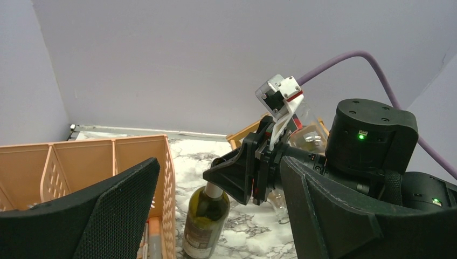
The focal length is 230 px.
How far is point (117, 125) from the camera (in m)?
0.776
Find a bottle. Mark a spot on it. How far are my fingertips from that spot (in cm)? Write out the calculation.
Where the fingertips would meet: pixel (219, 162), depth ≈ 14.9 cm
Bottle: pixel (208, 202), depth ≈ 38.6 cm
Forward = object depth - fingertip depth = 38.6 - 14.9 = 23.7 cm
Right of the fingertips ≈ -2.9 cm
Down from the fingertips ≈ 9.7 cm
Distance = √(forward² + right² + down²) = √(23.7² + (-2.9)² + 9.7²) = 25.8 cm
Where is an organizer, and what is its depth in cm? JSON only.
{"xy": [48, 170], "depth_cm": 30.0}
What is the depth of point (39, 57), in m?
0.563
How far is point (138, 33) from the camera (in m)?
0.594
